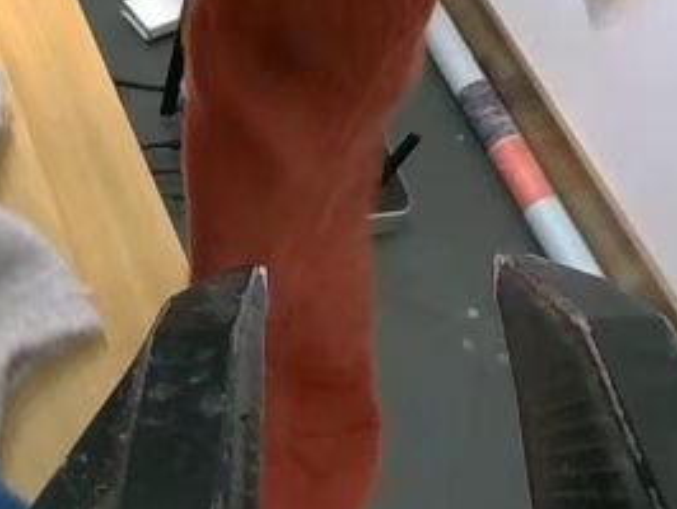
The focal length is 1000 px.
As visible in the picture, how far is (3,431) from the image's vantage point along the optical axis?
0.254 m

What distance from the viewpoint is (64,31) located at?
345 mm

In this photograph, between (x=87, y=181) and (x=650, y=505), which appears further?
(x=87, y=181)

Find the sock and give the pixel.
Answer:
[293,166]

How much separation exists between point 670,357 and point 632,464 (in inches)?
0.44

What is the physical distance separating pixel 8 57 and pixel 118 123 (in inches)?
1.78

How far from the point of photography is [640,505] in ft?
0.217

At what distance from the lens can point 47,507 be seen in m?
0.068

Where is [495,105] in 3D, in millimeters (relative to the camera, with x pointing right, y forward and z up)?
(197, 1257, 190)

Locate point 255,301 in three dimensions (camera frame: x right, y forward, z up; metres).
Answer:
(-0.008, 0.091, -0.004)

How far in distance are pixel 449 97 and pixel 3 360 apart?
1.090m

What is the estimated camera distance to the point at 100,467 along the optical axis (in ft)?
0.229

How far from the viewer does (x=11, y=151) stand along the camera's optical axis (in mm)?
309

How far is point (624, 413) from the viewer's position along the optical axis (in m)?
0.071

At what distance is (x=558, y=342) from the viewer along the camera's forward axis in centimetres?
8.4

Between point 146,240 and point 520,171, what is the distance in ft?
3.102
